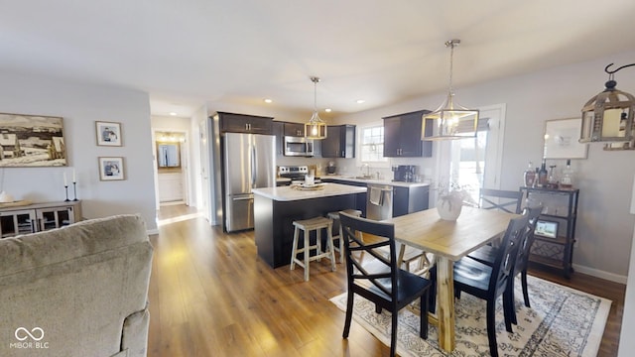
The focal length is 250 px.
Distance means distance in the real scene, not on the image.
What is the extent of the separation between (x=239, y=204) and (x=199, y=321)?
2.52 metres

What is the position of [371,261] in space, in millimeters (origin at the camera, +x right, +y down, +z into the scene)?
(691, 1059, 3178)

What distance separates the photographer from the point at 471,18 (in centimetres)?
191

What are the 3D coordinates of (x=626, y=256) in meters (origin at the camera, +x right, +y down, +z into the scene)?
(3.27, 0.82, 2.63)

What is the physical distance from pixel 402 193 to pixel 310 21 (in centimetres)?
310

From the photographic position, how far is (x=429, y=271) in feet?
6.67

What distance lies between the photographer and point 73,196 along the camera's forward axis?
3.63 metres

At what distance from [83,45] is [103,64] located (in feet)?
1.80

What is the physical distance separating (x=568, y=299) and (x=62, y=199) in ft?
20.4

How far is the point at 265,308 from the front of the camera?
7.38 feet

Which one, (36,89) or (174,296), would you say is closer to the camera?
(174,296)

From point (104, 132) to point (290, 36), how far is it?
3.48 meters

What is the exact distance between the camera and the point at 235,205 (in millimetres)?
4418

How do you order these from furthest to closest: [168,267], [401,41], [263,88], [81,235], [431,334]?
[263,88], [168,267], [401,41], [431,334], [81,235]

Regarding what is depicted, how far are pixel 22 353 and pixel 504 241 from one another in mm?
2394

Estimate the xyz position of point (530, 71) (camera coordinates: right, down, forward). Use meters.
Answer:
(2.66, -1.33, 3.11)

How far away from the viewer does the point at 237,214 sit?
14.6ft

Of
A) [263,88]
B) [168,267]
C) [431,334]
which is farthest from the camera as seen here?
[263,88]

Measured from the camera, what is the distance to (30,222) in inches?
125

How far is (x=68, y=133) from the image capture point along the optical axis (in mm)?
3590

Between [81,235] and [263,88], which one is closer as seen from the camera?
[81,235]

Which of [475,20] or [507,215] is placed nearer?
[475,20]

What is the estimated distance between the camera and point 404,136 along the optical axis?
454 cm
